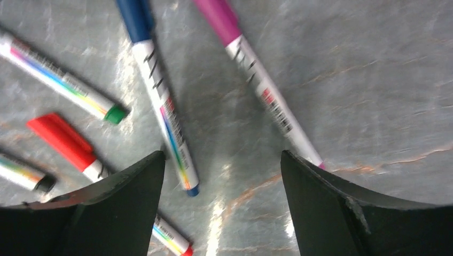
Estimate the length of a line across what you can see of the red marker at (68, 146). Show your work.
Actual span ≈ 1.5 cm
Endpoints: (62, 154), (79, 135)
Span in the image = √((79 - 62)² + (154 - 135)²) = 25 px
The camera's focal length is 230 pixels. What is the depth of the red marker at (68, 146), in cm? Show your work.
Depth = focal length · actual span / span in the image = 230 · 1.5 / 25 = 13.8 cm
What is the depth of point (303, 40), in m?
0.129
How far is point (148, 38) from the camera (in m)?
0.121
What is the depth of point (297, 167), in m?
0.115
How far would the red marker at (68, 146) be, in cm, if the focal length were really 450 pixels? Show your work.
Depth = focal length · actual span / span in the image = 450 · 1.5 / 25 = 27.0 cm
